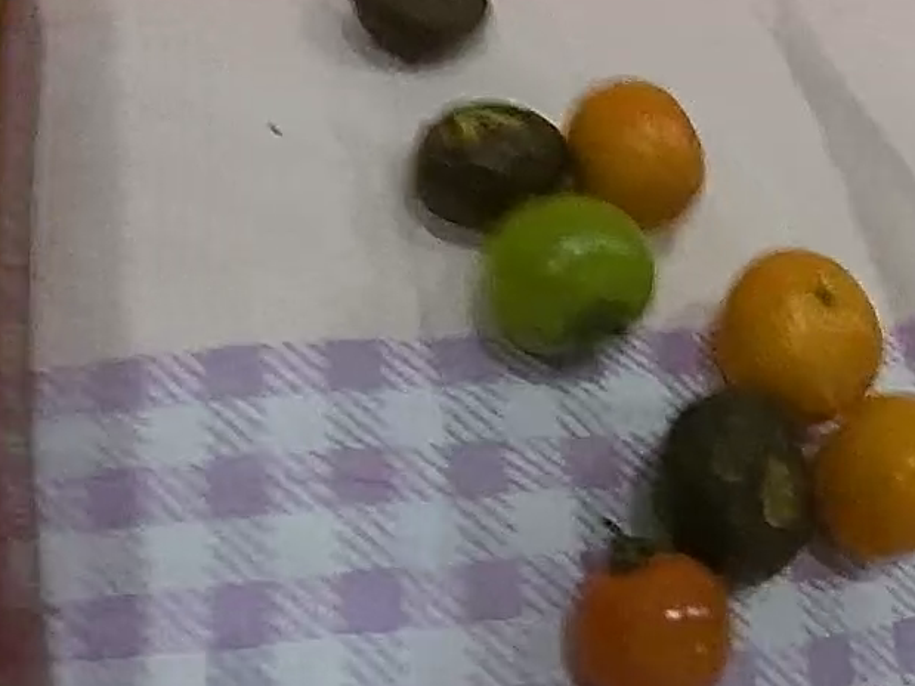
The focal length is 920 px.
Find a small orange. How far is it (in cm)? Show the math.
Pixel: (634, 144)
Opposite edges: (574, 111), (701, 187)
Apparent size = sqrt((701 - 574)**2 + (187 - 111)**2) = 148 px
True size ~ 3.4 cm
Depth = focal length * true size / apparent size = 920 * 3.4 / 148 = 21.1 cm
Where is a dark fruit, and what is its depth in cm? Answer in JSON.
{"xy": [733, 484], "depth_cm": 16.5}
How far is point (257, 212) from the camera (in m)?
0.209
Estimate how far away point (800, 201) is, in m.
0.235
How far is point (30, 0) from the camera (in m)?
0.227
